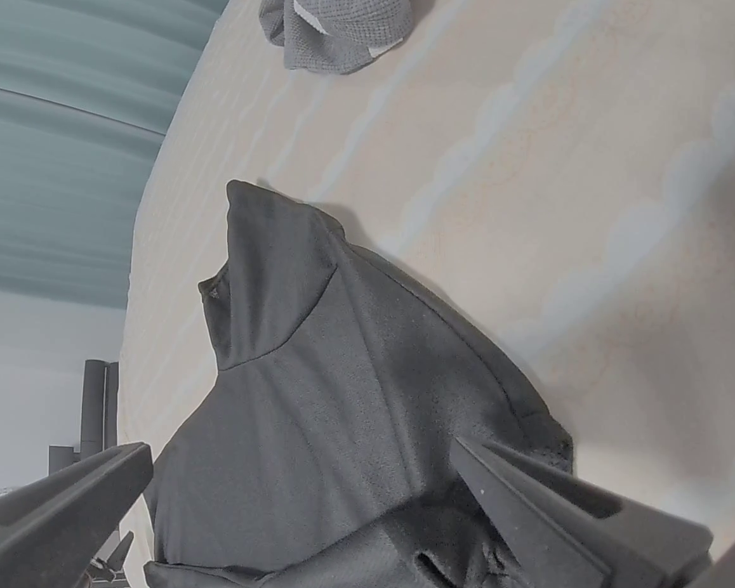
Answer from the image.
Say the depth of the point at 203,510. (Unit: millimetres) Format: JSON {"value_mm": 274}
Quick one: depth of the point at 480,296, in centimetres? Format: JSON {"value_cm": 13.3}
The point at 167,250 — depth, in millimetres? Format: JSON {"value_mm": 555}
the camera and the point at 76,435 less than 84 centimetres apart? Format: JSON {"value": false}
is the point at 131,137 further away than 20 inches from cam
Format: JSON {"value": true}
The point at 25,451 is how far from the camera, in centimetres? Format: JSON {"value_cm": 127.1}
